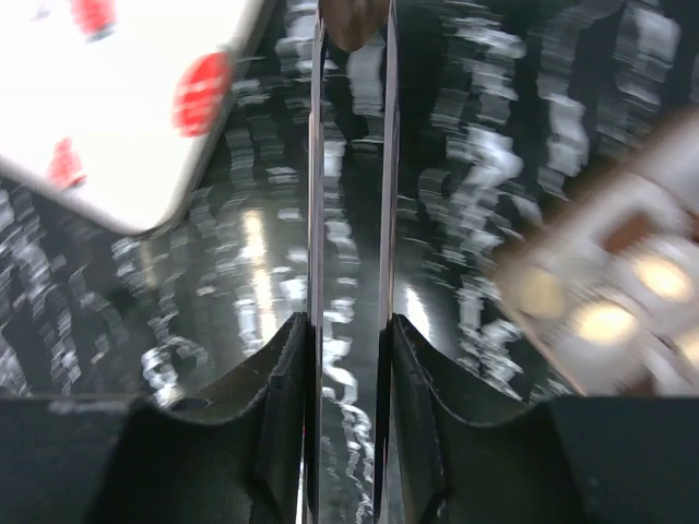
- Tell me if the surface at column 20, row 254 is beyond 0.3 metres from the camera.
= Yep
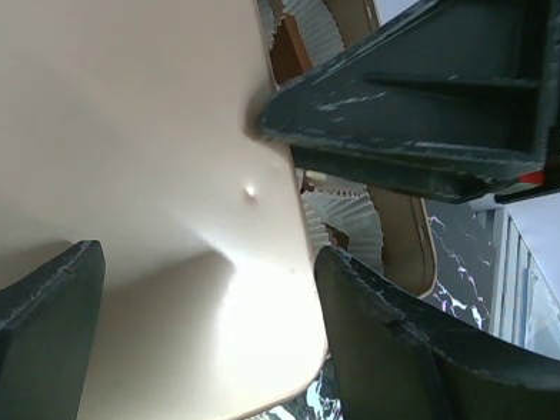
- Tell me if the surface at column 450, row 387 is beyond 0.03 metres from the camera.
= Yep
